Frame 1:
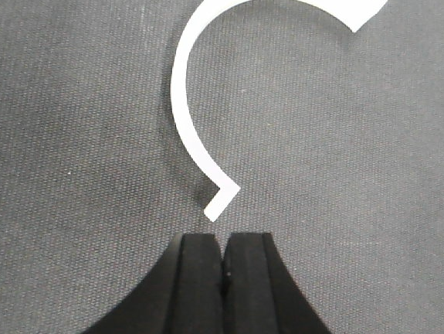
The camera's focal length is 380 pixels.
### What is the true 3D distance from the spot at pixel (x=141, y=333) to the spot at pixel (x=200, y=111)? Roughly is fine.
18 cm

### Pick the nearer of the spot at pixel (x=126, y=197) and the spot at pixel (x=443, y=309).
the spot at pixel (x=126, y=197)

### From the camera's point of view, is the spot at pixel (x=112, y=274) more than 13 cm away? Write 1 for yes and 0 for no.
1

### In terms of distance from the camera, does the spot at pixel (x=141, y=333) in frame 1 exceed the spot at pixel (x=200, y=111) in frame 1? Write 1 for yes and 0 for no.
0

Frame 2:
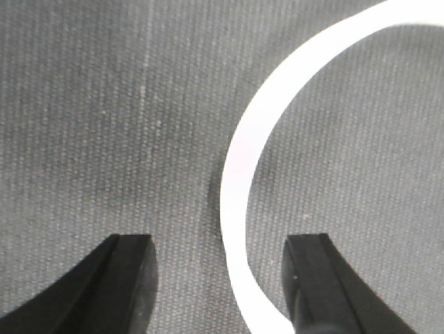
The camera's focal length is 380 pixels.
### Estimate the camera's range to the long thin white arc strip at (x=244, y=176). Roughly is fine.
13 cm

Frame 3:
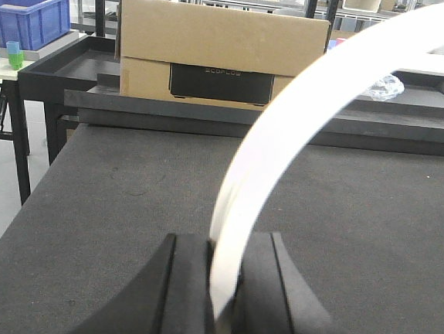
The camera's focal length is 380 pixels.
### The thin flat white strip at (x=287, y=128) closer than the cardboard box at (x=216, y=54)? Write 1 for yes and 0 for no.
1

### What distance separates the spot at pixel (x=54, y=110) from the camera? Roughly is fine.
119 cm

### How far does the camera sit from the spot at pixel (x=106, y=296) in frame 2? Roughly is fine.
8 cm

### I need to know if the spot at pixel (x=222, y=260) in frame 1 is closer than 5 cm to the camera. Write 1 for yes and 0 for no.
0

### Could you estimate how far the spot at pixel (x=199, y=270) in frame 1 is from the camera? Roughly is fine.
9 cm

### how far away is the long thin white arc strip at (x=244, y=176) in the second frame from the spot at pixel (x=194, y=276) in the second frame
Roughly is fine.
4 cm

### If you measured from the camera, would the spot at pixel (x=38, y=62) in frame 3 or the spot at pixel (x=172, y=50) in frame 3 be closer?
the spot at pixel (x=172, y=50) in frame 3

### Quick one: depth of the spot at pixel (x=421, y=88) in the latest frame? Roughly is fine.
151 cm

